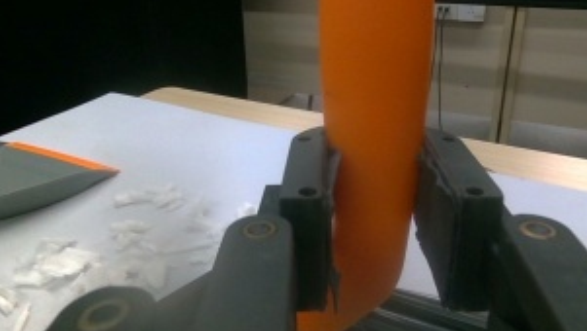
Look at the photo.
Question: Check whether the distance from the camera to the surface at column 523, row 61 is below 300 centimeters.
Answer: yes

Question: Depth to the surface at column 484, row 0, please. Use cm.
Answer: Close to 95.5 centimeters.

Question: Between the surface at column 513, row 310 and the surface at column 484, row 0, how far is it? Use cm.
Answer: They're about 107.3 centimeters apart.

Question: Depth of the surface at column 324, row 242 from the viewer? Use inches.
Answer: About 3.0 inches from the camera.

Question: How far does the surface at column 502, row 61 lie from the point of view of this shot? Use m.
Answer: I'd estimate 1.322 meters.

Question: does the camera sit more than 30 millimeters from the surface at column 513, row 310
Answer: yes

